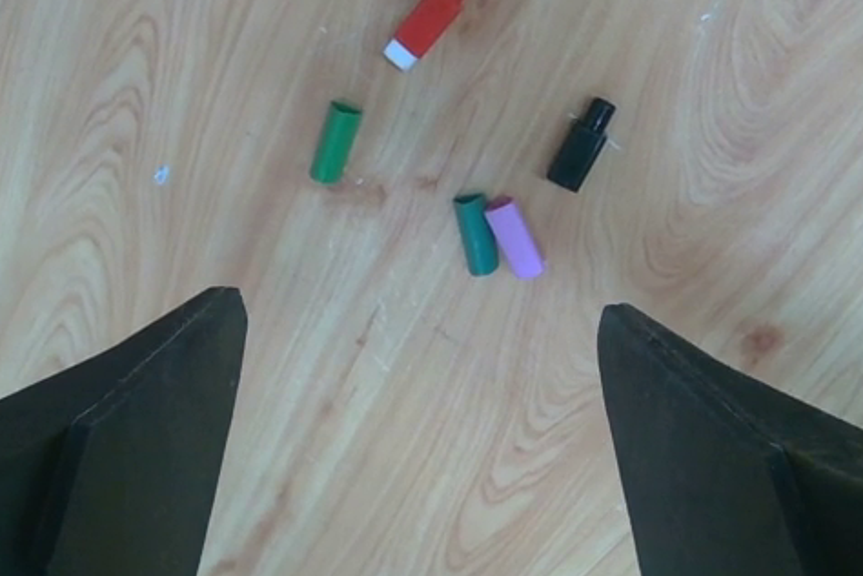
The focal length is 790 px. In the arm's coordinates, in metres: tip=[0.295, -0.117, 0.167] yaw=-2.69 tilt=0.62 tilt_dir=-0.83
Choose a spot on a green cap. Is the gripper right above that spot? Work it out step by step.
Green cap: at (345, 117)
Going straight down, the gripper lands at: (506, 149)
Error right in the image: about -0.059 m
Error up in the image: about 0.012 m
Image right, in the arm's axes = (cos(yaw), sin(yaw)) = (cos(-2.69), sin(-2.69)) = (-0.900, -0.436)
Image up, in the arm's axes = (-sin(yaw), cos(yaw)) = (0.436, -0.900)
Move = error right * image right + error up * image up = -0.059 * (-0.900, -0.436) + 0.012 * (0.436, -0.900) = (0.058, 0.015) m
New position = tip + move = (0.295, -0.117) + (0.058, 0.015) = (0.353, -0.102) m
Length of the move = sqrt(0.058^2 + 0.015^2) = 0.060 m
Lined up (within 0.02 m)? 0.060 >= 0.02, so no
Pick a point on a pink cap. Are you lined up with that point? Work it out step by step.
Pink cap: at (516, 241)
Going straight down, the gripper lands at: (506, 149)
Error right in the image: about 0.006 m
Error up in the image: about -0.032 m
Image right, in the arm's axes = (cos(yaw), sin(yaw)) = (cos(-2.69), sin(-2.69)) = (-0.900, -0.436)
Image up, in the arm's axes = (-sin(yaw), cos(yaw)) = (0.436, -0.900)
Move = error right * image right + error up * image up = 0.006 * (-0.900, -0.436) + (-0.032) * (0.436, -0.900) = (-0.019, 0.026) m
New position = tip + move = (0.295, -0.117) + (-0.019, 0.026) = (0.276, -0.091) m
Length of the move = sqrt((-0.019)^2 + 0.026^2) = 0.032 m
Lined up (within 0.02 m)? 0.032 >= 0.02, so no
